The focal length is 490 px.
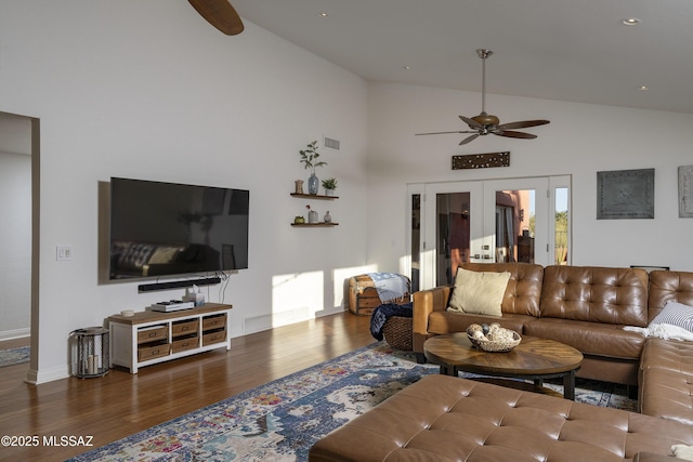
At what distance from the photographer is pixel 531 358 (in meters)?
3.23

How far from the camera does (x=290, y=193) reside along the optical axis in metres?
6.64

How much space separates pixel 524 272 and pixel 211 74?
3.98m

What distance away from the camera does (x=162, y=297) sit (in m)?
4.99

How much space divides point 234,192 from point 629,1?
402cm

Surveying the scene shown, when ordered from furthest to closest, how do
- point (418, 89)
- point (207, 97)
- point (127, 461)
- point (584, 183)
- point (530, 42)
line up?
point (418, 89) > point (584, 183) > point (207, 97) > point (530, 42) > point (127, 461)

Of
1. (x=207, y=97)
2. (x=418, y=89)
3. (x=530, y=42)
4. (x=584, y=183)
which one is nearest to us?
(x=530, y=42)

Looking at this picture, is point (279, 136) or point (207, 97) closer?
point (207, 97)

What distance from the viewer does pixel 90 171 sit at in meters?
4.35

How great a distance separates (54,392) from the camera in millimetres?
3738

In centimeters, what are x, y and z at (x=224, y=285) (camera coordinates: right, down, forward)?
(-140, 62, 562)

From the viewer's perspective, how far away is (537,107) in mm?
6754

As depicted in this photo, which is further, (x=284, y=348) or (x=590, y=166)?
(x=590, y=166)

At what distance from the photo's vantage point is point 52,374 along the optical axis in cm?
404

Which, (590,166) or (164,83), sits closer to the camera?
(164,83)

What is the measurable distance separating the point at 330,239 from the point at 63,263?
3977mm

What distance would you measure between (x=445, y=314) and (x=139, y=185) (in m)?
3.07

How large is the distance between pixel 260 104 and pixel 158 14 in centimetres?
161

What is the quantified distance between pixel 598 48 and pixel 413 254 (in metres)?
4.49

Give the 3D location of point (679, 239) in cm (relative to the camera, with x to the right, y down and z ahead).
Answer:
(392, 10, 576)

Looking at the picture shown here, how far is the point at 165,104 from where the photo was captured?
500 cm

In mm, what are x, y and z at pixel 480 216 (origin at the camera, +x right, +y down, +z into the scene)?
(2008, -211, 7336)

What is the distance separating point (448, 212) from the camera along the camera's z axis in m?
7.65
